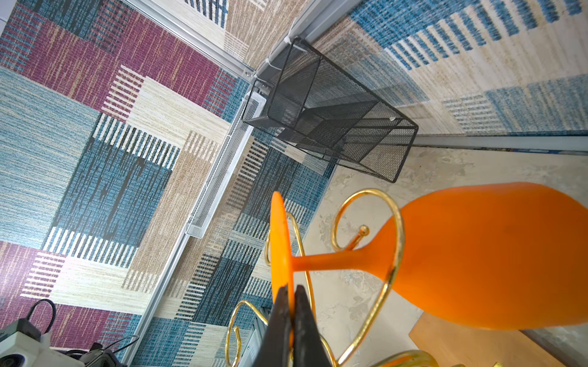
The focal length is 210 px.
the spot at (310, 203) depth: 86.0 cm
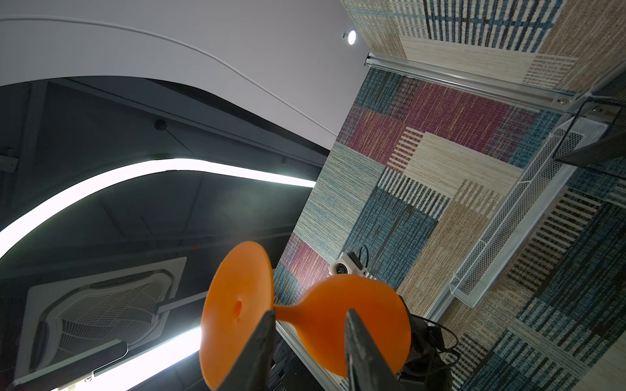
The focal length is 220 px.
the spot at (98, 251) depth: 166.1 cm
